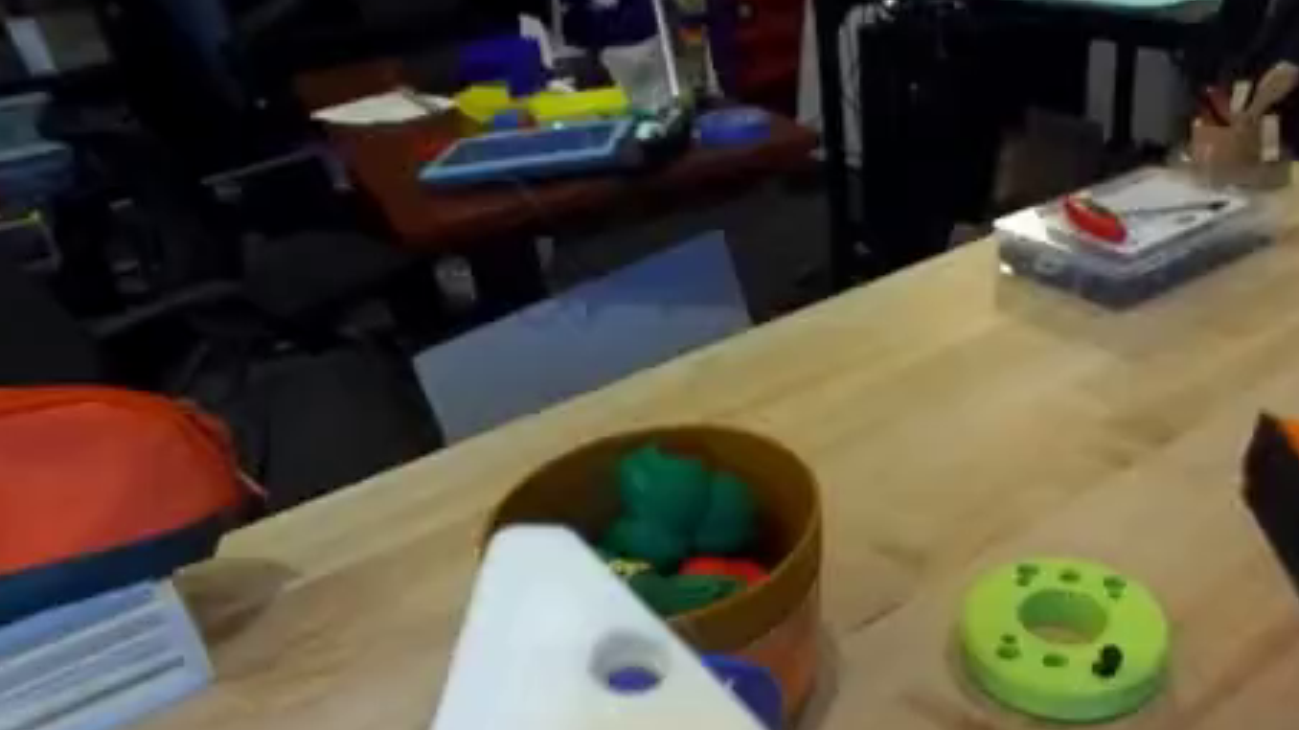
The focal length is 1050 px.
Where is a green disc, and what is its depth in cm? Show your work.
Position in the image: (1067, 642)
Opposite edges: (961, 639), (1168, 639)
Apparent size = 1168 - 961 = 207 px
Physical size ≈ 8.5 cm
Depth = focal length * physical size / apparent size = 1050 * 8.5 / 207 = 43.1 cm
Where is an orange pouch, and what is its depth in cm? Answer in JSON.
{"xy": [38, 492], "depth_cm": 47.6}
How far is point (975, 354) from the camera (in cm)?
72.1
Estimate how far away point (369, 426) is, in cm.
151.2
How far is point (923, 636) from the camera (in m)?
0.480
